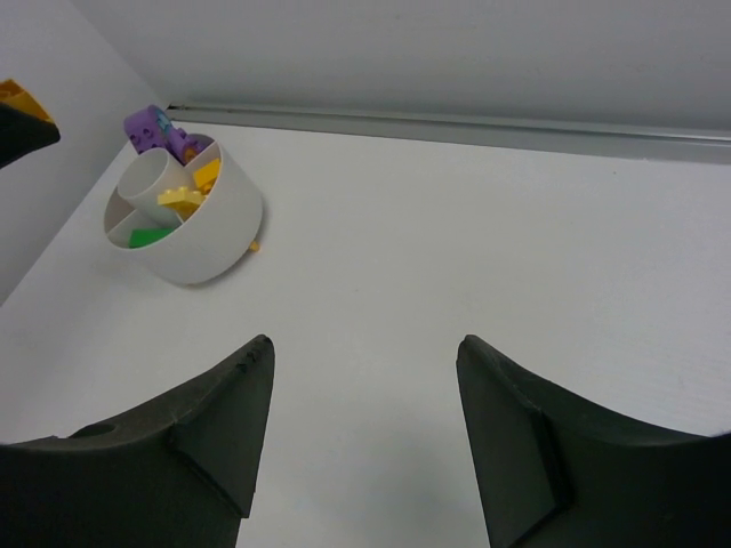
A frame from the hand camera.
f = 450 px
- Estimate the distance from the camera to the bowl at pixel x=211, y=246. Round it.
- 45 cm
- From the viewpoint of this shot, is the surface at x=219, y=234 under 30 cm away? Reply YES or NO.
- NO
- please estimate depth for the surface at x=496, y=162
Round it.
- 44 cm
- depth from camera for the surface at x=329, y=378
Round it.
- 39 cm
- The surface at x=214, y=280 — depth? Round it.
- 50 cm
